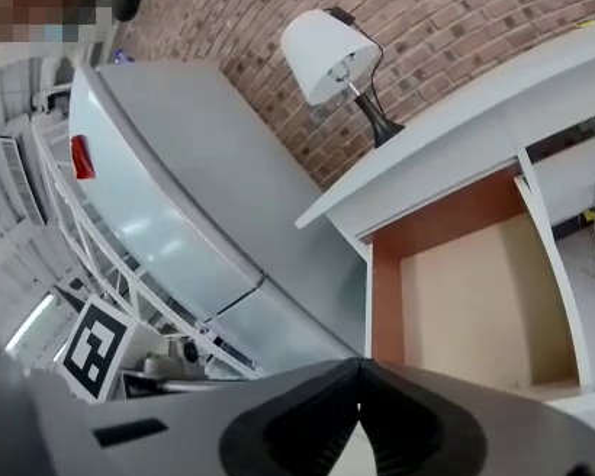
1. How much extra distance from the camera does point (324,73) have compared with point (518,170)?
216 mm
2. From where this photo was taken, how far away is point (526,126)?
151 mm
3. Tell me how much more distant point (334,129) is than point (382,349).
506 mm
